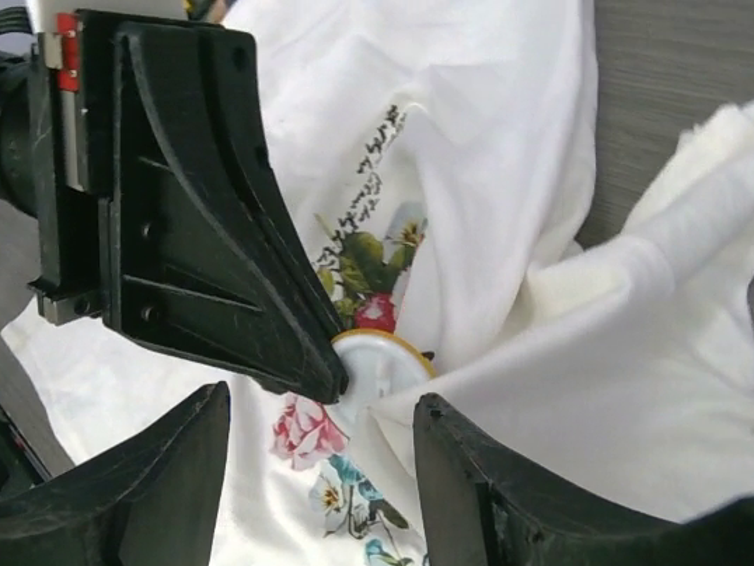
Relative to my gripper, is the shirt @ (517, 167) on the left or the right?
right

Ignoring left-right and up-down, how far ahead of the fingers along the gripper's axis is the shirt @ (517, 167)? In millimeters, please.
163 millimeters

